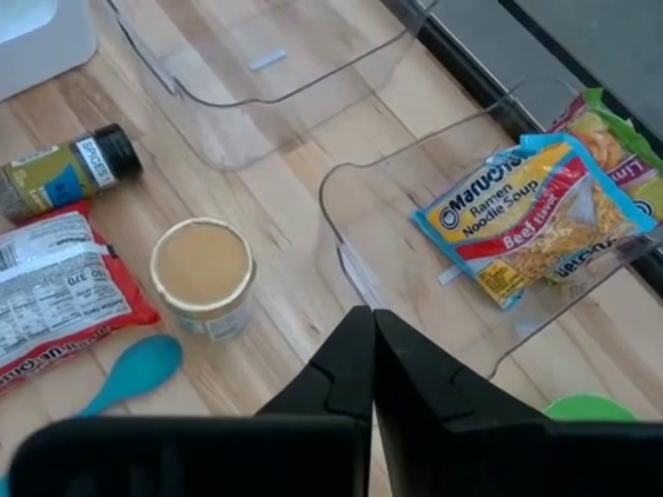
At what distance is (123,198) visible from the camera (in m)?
0.383

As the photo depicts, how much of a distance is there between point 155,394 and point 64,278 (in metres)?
0.106

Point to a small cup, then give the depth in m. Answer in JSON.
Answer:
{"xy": [203, 274], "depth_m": 0.259}

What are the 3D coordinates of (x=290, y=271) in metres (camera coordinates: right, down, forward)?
(-0.035, 0.020, 0.387)

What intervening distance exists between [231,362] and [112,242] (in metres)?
0.139

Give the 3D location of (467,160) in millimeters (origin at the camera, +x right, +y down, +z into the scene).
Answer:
(141, -91, 465)

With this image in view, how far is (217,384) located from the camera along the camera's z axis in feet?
1.121

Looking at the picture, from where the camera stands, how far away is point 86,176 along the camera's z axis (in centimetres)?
34.6

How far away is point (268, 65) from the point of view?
0.465 metres

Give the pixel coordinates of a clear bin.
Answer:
[365, 207]

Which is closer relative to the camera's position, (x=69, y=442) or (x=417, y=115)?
(x=69, y=442)

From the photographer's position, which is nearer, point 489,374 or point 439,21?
point 489,374

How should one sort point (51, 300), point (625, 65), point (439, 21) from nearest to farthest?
point (51, 300)
point (439, 21)
point (625, 65)

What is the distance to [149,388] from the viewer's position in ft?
1.062

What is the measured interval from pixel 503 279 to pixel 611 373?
0.146m

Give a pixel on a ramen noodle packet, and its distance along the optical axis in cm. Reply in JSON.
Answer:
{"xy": [539, 220], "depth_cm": 34.7}

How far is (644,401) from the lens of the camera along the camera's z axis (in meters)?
0.403

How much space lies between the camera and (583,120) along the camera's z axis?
0.350 meters

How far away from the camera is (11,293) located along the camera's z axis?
0.973ft

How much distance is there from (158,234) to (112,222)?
0.038 metres
